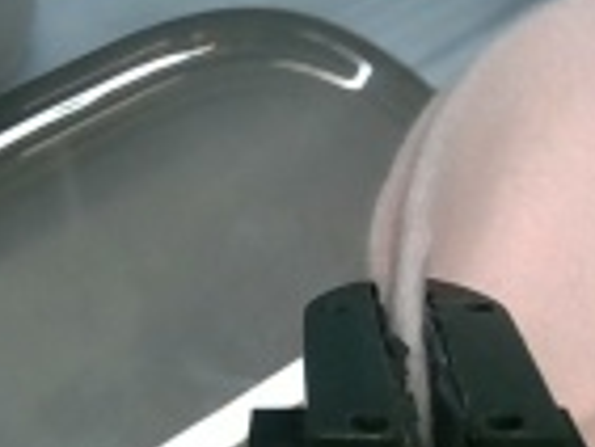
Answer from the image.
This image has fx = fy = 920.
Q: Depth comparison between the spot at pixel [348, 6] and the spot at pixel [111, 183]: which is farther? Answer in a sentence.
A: The spot at pixel [348, 6] sits farther back.
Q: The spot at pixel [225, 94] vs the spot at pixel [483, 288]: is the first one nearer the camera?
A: no
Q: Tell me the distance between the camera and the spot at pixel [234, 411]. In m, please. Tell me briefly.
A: 0.127 m or so.
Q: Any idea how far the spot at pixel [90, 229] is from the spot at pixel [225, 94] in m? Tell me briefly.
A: Looks like 0.034 m.
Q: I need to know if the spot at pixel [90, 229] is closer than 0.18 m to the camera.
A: yes
